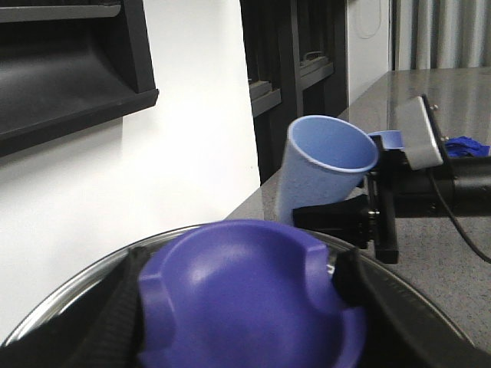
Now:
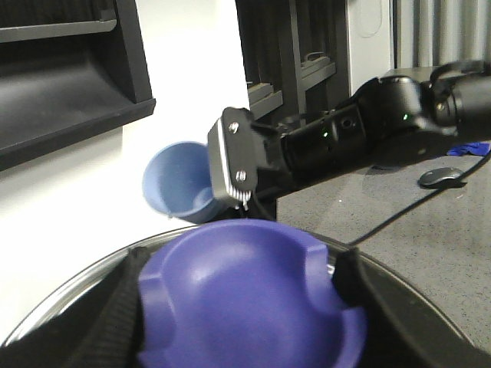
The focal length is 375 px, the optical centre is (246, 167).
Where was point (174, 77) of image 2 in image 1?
[176, 69]
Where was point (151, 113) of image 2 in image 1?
[153, 104]
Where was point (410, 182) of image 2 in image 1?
hidden
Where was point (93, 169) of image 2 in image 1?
[91, 160]
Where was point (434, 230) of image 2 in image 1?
[436, 231]
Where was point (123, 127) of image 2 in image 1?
[124, 117]
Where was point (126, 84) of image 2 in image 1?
[128, 73]
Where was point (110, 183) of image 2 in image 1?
[109, 176]
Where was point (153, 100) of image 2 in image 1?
[156, 90]
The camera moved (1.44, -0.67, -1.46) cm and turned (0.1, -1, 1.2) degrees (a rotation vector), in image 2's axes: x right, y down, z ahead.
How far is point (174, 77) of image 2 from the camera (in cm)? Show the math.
Same point in image 1: (176, 69)
Lens distortion: small
Corrected for the turn = (176, 69) rotated by (-0.1, 1, -1.2) degrees = (181, 71)
Parallax in x = 181 - 174 = 7 px, too small to triangulate
Depth by eye ≈ 64.9 cm
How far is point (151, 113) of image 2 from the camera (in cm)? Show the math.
Same point in image 1: (153, 104)
Lens distortion: small
Corrected for the turn = (153, 104) rotated by (-0.1, 1, -1.2) degrees = (159, 107)
Parallax in x = 159 - 151 = 8 px, too small to triangulate
Depth by eye ≈ 52.8 cm
